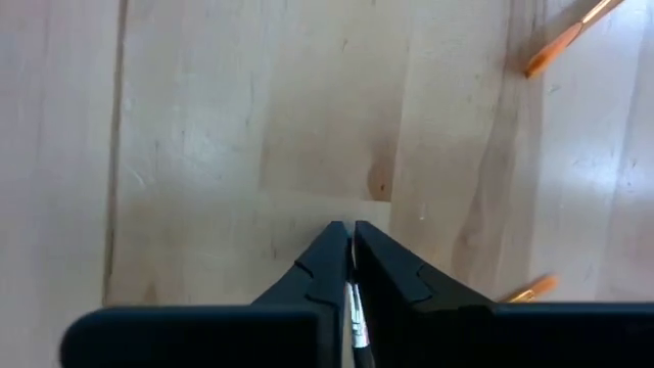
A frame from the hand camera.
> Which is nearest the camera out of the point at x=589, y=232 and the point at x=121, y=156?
The point at x=121, y=156
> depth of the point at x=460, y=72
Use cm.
Approx. 10.9cm
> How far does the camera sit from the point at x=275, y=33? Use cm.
Approx. 9.8cm
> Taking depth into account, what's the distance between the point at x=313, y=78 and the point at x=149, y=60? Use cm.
Approx. 4.7cm
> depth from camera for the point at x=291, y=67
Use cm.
Approx. 10.0cm
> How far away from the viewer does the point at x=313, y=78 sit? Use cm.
Approx. 10.1cm
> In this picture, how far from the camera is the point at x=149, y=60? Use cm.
Approx. 9.3cm
